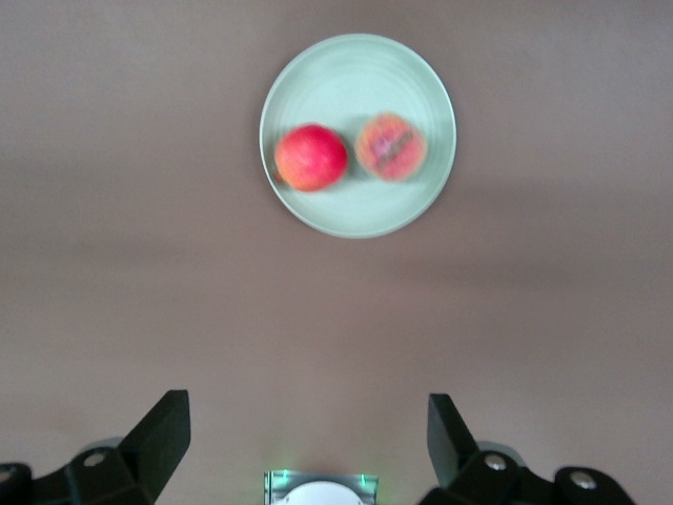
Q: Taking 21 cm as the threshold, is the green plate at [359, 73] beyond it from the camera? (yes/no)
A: Yes.
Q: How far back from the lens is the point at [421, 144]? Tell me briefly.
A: I'd estimate 43.2 cm.
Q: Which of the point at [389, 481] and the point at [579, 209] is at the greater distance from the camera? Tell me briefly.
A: The point at [389, 481] is farther.
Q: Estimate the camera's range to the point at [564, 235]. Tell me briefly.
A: Roughly 53.5 cm from the viewpoint.
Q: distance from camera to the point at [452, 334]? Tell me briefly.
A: It's about 58.9 cm away.
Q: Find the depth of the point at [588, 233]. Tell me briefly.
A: Looks like 53.4 cm.
